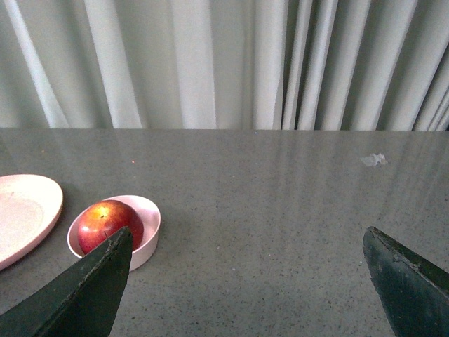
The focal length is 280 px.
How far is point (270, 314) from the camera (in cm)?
31.4
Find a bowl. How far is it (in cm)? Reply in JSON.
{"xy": [149, 212], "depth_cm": 40.9}
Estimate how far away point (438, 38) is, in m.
0.560
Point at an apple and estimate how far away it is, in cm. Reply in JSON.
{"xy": [106, 215], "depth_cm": 33.7}
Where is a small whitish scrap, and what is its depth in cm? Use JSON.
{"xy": [374, 159], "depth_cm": 59.6}
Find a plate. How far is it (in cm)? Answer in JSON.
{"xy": [30, 196], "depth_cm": 48.1}
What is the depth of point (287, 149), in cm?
63.3
